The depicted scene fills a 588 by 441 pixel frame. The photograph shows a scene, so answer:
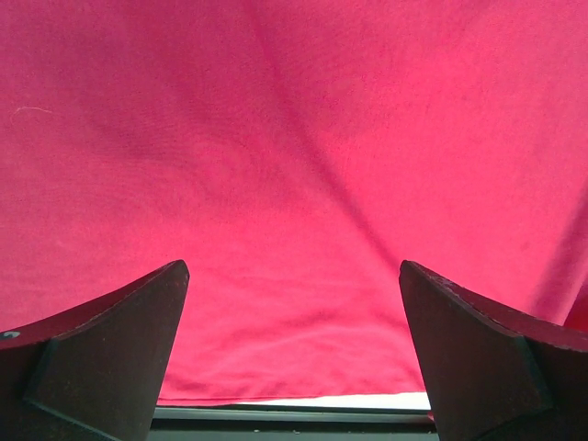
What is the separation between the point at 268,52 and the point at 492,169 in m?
0.151

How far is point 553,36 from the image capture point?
0.182 metres

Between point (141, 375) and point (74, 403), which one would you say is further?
point (141, 375)

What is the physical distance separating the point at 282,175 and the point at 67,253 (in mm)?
130

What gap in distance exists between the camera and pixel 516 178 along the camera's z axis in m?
0.226

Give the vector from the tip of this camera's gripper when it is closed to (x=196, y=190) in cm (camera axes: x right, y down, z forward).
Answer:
(-5.3, -3.6, 4.6)

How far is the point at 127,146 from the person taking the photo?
0.584 feet

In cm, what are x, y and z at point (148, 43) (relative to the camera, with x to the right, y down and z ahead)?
(-6.5, -8.0, 15.6)

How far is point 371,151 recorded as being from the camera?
200 millimetres

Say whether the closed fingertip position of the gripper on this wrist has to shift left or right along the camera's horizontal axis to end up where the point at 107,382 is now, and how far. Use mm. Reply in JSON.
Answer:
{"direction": "left", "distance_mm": 44}

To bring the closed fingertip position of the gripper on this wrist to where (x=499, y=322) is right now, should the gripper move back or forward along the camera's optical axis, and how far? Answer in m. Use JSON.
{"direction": "back", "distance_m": 0.067}

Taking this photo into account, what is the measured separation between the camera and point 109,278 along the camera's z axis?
217 mm

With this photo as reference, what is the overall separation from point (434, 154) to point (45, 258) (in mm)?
230

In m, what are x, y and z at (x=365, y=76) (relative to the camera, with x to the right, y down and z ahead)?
(0.034, -0.074, 0.178)

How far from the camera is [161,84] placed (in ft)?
0.542

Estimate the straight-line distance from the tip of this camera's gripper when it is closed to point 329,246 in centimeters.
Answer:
8.4

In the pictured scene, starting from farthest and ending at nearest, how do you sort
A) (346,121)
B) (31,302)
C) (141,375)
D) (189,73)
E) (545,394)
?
(31,302)
(346,121)
(189,73)
(141,375)
(545,394)

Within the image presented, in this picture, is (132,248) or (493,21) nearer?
(493,21)

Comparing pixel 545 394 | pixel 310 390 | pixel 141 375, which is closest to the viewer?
pixel 545 394

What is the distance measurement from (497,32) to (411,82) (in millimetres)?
47

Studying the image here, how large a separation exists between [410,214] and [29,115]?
209mm

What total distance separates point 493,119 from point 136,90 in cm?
18.9

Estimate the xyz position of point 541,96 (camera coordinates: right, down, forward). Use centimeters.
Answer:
(13.7, -7.2, 19.9)

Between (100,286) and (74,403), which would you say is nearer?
(74,403)

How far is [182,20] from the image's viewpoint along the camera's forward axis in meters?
0.153

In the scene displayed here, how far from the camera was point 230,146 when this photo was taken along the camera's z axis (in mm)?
186

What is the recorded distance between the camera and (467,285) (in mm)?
270
